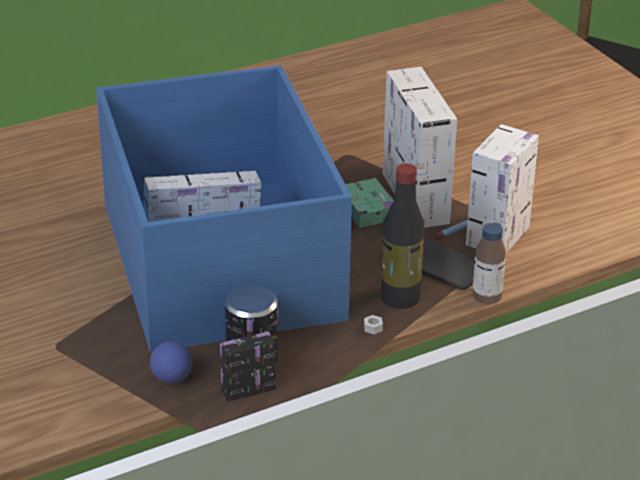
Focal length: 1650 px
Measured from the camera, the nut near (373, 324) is 8.1 ft away.
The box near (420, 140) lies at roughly 8.4 ft from the camera.
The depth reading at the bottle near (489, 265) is 8.1 ft.
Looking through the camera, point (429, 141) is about 8.5 ft away.
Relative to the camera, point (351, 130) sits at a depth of 9.6 ft.
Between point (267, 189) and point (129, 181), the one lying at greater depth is point (267, 189).
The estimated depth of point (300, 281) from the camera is 7.9 ft.
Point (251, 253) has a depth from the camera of 7.7 ft.
